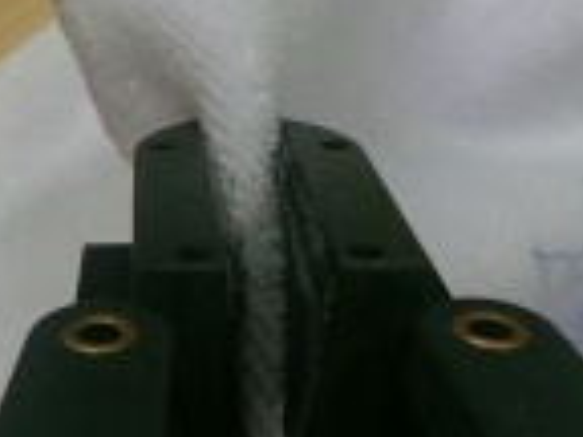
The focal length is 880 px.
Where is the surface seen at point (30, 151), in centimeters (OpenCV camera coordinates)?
(-6.9, -1.8, 22.5)

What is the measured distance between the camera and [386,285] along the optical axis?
82mm

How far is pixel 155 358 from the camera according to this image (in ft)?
0.234

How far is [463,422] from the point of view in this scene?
6.9 centimetres

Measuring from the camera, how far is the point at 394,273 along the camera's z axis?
82 mm

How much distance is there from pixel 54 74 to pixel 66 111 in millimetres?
14

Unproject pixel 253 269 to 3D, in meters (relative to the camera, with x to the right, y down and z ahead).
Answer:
(-0.005, 0.006, 0.099)

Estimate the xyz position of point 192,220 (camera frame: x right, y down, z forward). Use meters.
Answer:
(-0.010, 0.000, 0.090)

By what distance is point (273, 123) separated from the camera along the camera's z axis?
0.363 feet

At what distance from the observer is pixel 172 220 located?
0.296 ft

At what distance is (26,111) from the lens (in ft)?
0.758

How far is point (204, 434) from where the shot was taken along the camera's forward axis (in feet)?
0.279

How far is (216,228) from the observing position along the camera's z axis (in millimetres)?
89
